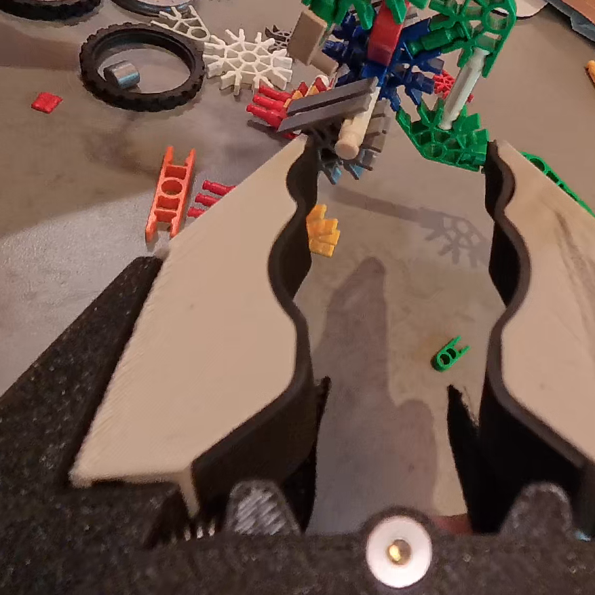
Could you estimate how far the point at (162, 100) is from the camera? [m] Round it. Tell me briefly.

Relative to the camera, the point at (162, 100) sits at a depth of 0.21 m.

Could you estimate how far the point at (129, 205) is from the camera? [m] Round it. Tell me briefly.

Relative to the camera, the point at (129, 205) sits at a depth of 0.20 m.

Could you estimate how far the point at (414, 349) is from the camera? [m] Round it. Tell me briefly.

Relative to the camera, the point at (414, 349) sits at a depth of 0.19 m.

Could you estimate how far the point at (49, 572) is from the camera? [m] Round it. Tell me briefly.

Relative to the camera, the point at (49, 572) sits at a depth of 0.06 m.

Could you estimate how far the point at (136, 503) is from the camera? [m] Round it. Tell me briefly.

Relative to the camera, the point at (136, 503) sits at a depth of 0.07 m.

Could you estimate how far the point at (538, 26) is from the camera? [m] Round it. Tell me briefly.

Relative to the camera, the point at (538, 26) sits at a depth of 0.30 m.

